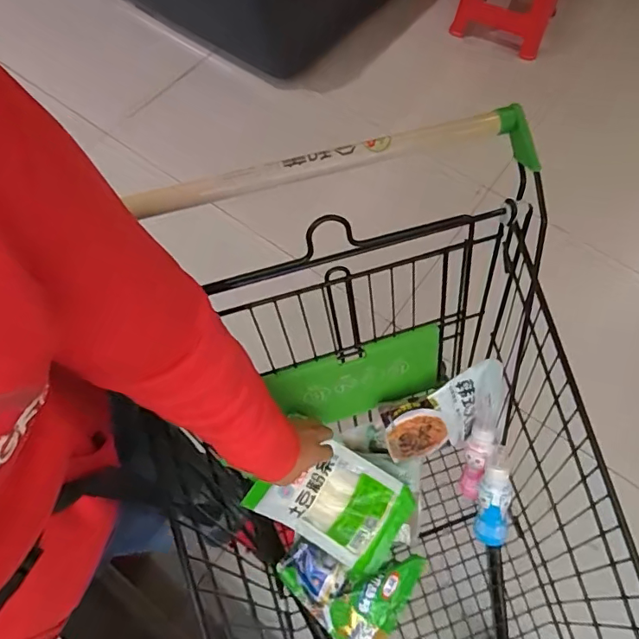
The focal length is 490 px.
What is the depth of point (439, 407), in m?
0.766
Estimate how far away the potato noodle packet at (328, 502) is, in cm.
76.6
